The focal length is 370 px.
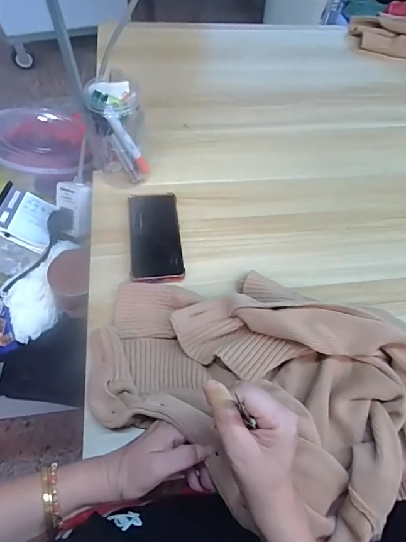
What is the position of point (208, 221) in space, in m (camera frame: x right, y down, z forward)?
(0.009, -0.083, 0.623)

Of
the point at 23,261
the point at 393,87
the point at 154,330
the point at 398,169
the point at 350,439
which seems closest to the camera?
the point at 350,439

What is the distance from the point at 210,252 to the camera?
60.4 cm

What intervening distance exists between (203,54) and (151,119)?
1.110ft

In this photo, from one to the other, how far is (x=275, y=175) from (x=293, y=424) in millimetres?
474

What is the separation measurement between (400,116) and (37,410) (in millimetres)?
921

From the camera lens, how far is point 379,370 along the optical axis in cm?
44.5

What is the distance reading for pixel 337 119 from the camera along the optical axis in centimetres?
78.2

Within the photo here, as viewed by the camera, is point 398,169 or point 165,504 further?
point 398,169

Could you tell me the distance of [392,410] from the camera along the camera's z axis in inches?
16.85

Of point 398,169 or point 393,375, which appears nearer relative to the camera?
point 393,375

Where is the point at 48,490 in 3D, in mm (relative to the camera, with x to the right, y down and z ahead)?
(-143, 203, 343)

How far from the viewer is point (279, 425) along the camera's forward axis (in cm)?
30.4

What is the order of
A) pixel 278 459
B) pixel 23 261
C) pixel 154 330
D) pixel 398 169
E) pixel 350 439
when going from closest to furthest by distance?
pixel 278 459, pixel 350 439, pixel 154 330, pixel 23 261, pixel 398 169

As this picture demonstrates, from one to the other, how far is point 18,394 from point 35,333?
10.3 centimetres

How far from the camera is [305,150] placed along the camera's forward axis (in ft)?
2.320

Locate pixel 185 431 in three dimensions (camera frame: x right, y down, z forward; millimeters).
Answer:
(-18, 163, 378)

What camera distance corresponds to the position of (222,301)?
473 mm

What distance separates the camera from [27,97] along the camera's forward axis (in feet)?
6.208

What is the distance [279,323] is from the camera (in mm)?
438

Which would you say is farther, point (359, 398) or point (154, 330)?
point (154, 330)

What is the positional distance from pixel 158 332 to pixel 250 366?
12.9 centimetres

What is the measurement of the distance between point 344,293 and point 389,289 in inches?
2.88
